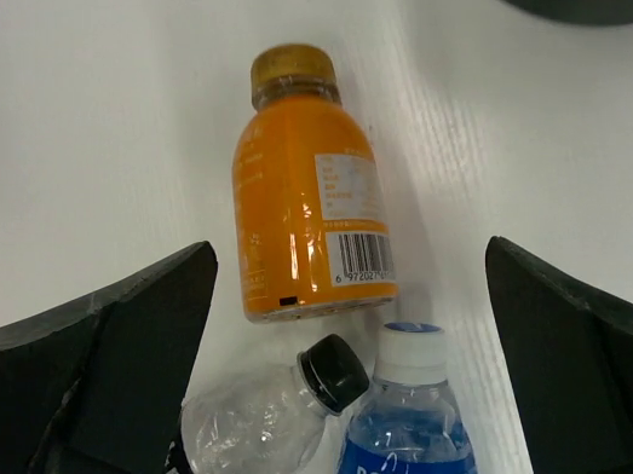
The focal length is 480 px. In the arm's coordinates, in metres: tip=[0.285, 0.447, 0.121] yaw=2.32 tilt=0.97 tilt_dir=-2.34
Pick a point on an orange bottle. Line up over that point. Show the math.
Orange bottle: pixel (308, 201)
Spot straight below the gripper: (359, 246)
Offset right in the image ≈ -0.018 m
Offset up in the image ≈ 0.017 m
Image right, in the arm's axes = (cos(yaw), sin(yaw)) = (cos(2.32), sin(2.32)) = (-0.681, 0.732)
Image up, in the arm's axes = (-sin(yaw), cos(yaw)) = (-0.732, -0.681)
Move = offset right × image right + offset up × image up = -0.018 × (-0.681, 0.732) + 0.017 × (-0.732, -0.681) = (0.000, -0.025) m
Target = tip + move = (0.285, 0.447) + (0.000, -0.025) = (0.285, 0.422) m
Length of the move = √(0.000² + (-0.025)²) = 0.025 m
Lined up before moving (within 0.02 m)? 0.025 ≥ 0.02, so no
